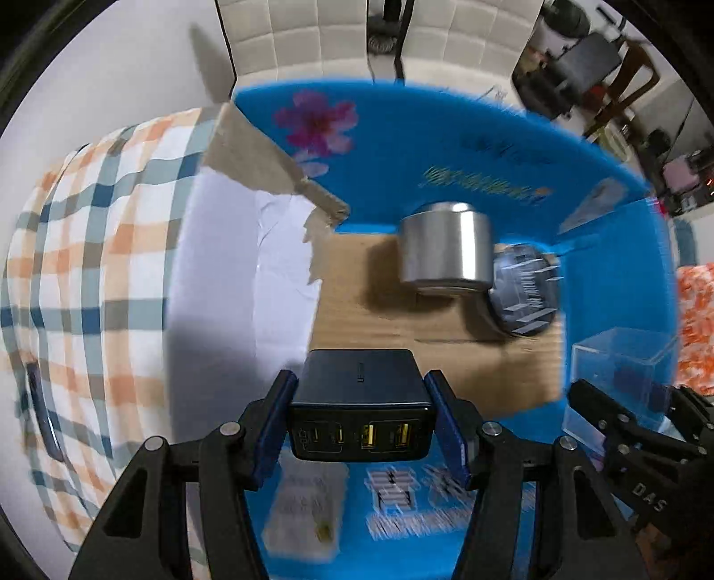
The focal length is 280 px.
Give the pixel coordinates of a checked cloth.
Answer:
[89, 267]

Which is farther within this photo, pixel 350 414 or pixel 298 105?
pixel 298 105

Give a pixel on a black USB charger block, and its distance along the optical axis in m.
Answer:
[360, 401], 0.093 m

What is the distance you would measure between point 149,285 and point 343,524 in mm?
244

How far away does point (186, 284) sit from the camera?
0.101m

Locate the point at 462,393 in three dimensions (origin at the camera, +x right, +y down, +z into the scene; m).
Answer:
(0.085, 0.074, 0.203)

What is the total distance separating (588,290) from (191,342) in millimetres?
302

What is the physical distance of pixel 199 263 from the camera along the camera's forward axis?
10.9 centimetres

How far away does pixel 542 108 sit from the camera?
3.137 feet

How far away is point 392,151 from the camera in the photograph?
14.6 centimetres

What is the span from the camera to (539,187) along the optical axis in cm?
15.5

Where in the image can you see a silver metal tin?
[446,249]

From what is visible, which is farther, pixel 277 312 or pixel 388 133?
pixel 277 312

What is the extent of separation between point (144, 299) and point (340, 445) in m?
0.223

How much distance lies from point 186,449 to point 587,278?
0.304 m

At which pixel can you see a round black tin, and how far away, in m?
(527, 290), 0.181 m

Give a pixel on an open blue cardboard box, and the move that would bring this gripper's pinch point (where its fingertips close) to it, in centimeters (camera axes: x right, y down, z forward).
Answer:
(401, 147), offset (2.6, -12.7, 1.2)

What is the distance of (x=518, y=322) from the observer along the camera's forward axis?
0.181m

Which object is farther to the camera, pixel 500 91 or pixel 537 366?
pixel 500 91

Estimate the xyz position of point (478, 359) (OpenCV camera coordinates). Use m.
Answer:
(0.099, 0.046, 0.206)

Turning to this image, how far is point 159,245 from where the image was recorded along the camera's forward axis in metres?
0.200

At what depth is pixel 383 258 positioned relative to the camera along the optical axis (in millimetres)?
207
